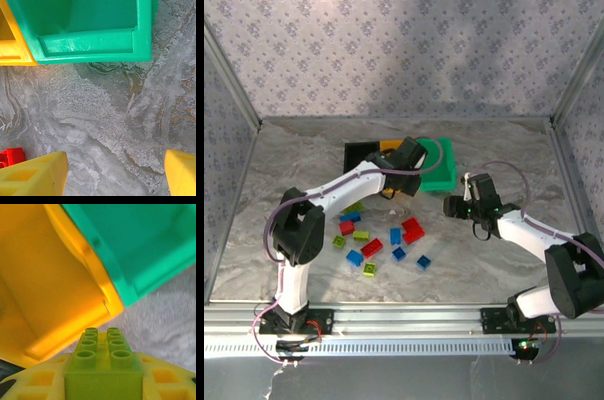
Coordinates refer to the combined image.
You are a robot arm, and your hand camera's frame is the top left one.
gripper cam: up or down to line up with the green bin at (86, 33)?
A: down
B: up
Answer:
B
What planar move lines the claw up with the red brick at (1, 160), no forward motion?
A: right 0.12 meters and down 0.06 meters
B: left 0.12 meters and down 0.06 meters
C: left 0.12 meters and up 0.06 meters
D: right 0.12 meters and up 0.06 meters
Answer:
B
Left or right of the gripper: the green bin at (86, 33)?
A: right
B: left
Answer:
B
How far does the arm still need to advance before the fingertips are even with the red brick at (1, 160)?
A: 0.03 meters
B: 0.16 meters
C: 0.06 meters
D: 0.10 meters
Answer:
C
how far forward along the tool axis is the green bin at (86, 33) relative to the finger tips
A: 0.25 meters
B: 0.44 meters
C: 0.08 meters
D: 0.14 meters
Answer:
C
